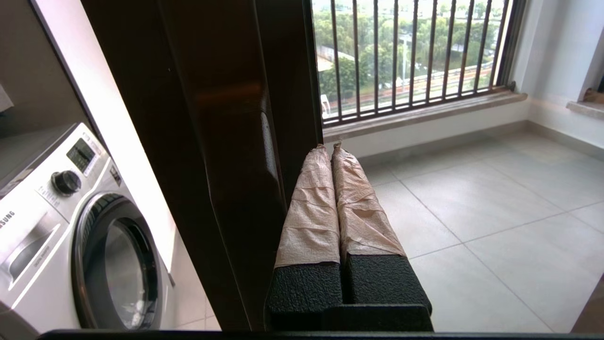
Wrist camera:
Question: distance camera pixel (109, 324)
1: 73.2 centimeters 2: 207.0 centimeters 3: 43.5 centimeters 4: 123.1 centimeters
Answer: 1: 73.2 centimeters

Question: So how far away from us is pixel (75, 253) in this picture?
1: 68.1 centimeters 2: 137.2 centimeters 3: 276.5 centimeters 4: 556.9 centimeters
Answer: 1: 68.1 centimeters

Question: What depth would a depth sensor at the camera report for pixel (78, 268)?
1: 67.4 centimeters 2: 102.4 centimeters
Answer: 1: 67.4 centimeters

Question: Please tell me the depth of pixel (76, 236) as seen from the camera.
1: 69.8 centimeters 2: 47.2 centimeters
Answer: 1: 69.8 centimeters

